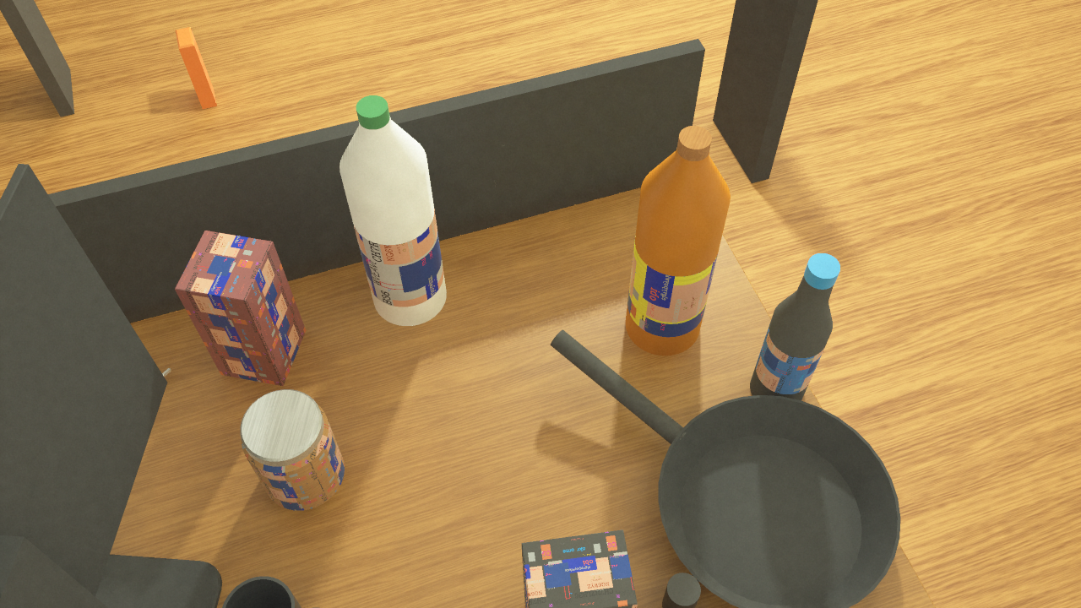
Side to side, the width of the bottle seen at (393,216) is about 9 cm.
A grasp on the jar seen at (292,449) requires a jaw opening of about 8 cm.
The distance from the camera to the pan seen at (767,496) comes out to 103 cm.
